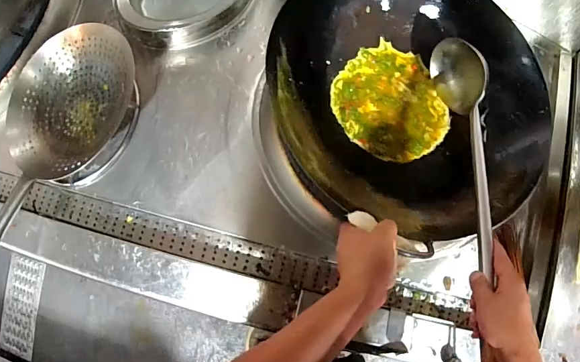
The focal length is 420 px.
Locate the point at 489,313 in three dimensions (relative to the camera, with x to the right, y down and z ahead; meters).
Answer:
(0.210, 0.137, 0.384)

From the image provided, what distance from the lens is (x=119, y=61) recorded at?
735mm

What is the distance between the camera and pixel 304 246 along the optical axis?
0.737 meters

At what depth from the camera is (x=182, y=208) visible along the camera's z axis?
74.9 cm

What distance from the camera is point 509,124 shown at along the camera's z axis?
25.67 inches

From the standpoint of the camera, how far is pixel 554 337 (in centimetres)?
64.0

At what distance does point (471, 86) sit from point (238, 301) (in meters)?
0.518

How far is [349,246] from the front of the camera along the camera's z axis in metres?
0.461

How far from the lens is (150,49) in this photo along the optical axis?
2.671 ft

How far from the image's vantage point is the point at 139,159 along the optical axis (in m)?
0.768

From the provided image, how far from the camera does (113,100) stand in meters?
0.762

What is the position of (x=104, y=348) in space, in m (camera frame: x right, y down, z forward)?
(-0.724, 0.558, 1.343)

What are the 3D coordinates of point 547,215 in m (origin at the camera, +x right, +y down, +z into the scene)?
(0.521, 0.053, 0.726)
